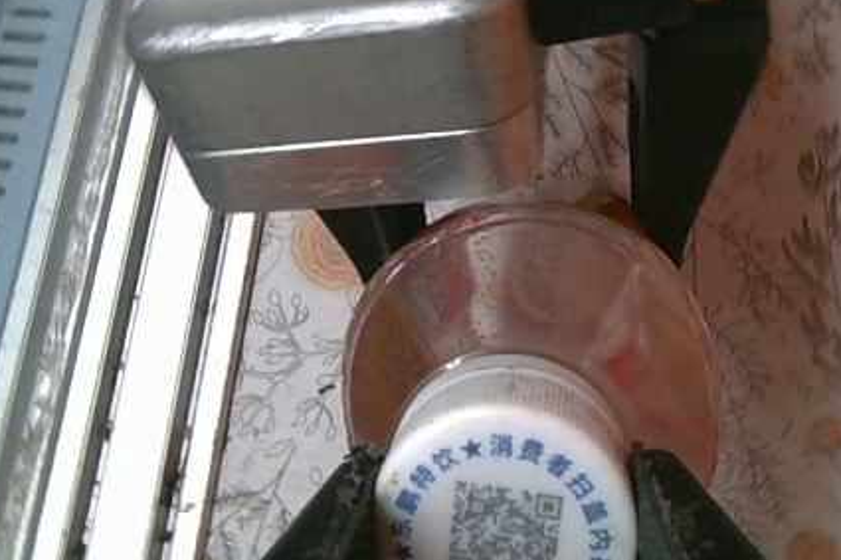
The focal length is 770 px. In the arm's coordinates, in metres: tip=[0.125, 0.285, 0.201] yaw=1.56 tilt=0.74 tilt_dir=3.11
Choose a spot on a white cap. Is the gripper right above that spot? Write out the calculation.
White cap: pixel (509, 501)
Where the gripper would land: (499, 492)
Gap right in the image ≈ 0.000 m
Gap up in the image ≈ -0.001 m
Image right, in the arm's axes = (cos(yaw), sin(yaw)) = (cos(1.56), sin(1.56)) = (0.011, 1.000)
Image up, in the arm's axes = (-sin(yaw), cos(yaw)) = (-1.000, 0.011)
Move = gap right × image right + gap up × image up = 0.000 × (0.011, 1.000) + (-0.001) × (-1.000, 0.011) = (0.001, 0.000) m
New position = tip + move = (0.125, 0.285) + (0.001, 0.000) = (0.126, 0.285) m
Distance to move = √(0.001² + 0.000²) = 0.001 m
Lined up (within 0.02 m)? 0.001 < 0.02, so yes
